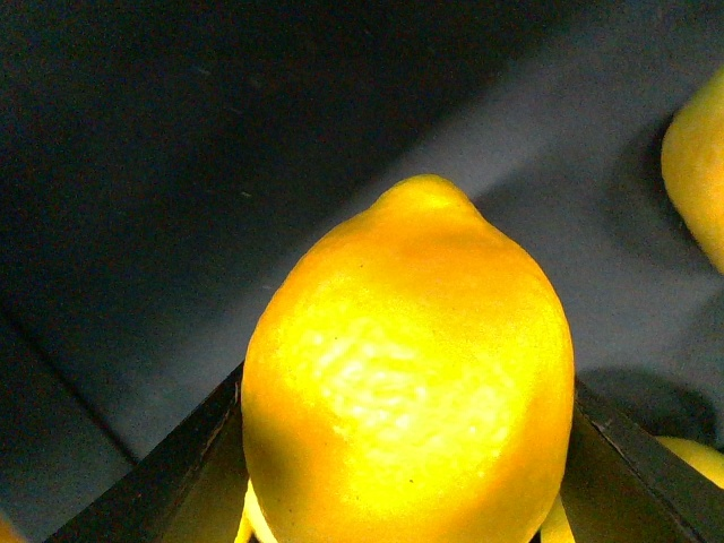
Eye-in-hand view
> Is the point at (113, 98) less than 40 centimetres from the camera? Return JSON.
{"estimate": true}
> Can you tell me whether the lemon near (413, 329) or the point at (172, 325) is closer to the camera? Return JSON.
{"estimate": "lemon near (413, 329)"}
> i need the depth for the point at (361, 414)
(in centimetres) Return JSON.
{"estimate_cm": 6.7}
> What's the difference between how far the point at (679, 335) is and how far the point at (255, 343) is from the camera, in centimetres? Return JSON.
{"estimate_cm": 7.3}
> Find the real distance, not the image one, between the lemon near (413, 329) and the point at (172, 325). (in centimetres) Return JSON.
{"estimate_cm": 16.6}
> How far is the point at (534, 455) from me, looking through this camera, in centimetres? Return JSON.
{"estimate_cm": 7.1}
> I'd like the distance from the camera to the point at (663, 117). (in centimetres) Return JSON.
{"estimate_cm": 14.3}
